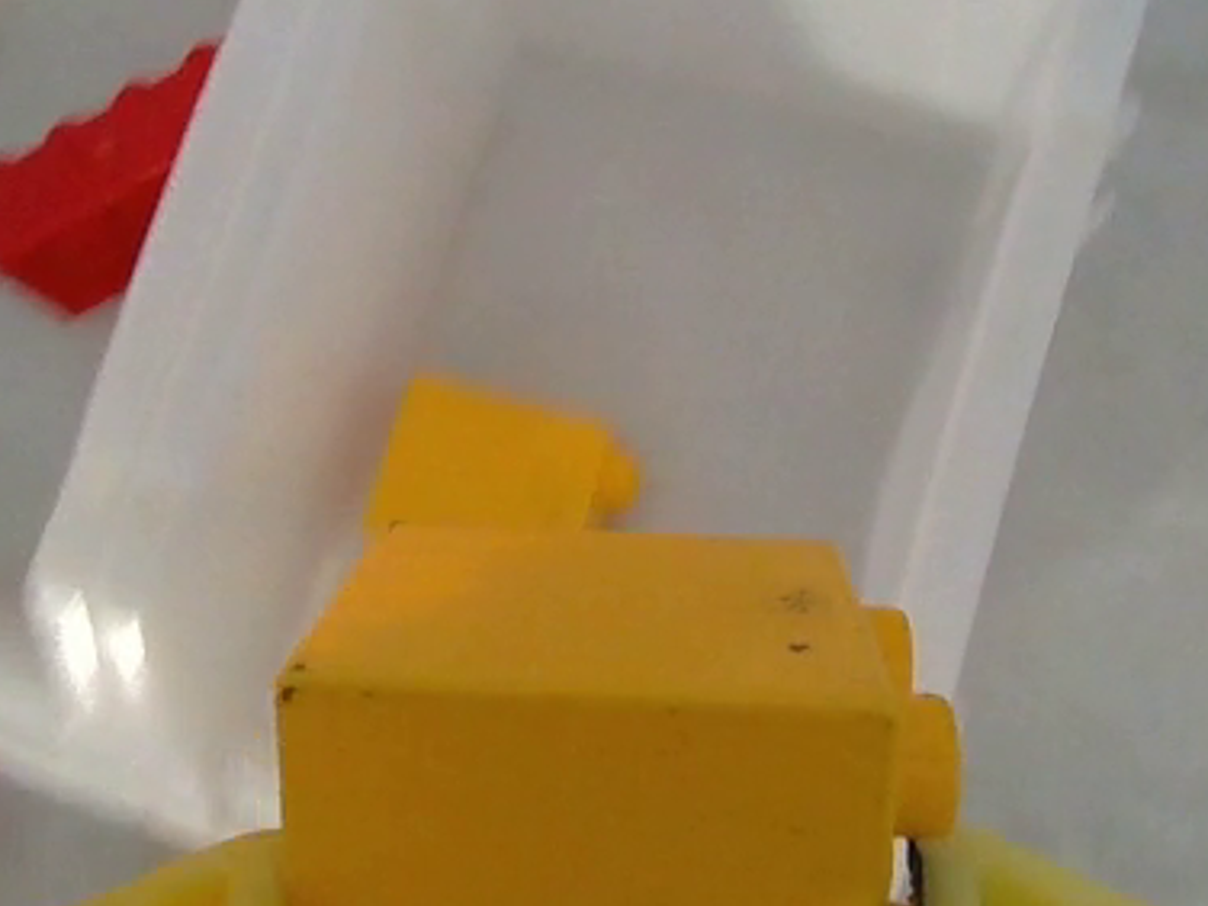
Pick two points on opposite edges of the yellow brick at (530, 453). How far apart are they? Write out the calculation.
True size ≈ 4.2 cm
Endpoints: (385, 456), (620, 452)
Size in the image = √((620 - 385)² + (456 - 452)²) = 235 px
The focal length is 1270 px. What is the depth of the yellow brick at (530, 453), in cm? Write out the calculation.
Depth = focal length · true size / size in the image = 1270 · 4.2 / 235 = 22.7 cm
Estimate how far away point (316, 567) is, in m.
0.243
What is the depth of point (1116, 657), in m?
0.238
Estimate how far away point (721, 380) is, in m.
0.253
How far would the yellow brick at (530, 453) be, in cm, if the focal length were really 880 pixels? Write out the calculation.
Depth = focal length · true size / size in the image = 880 · 4.2 / 235 = 15.7 cm
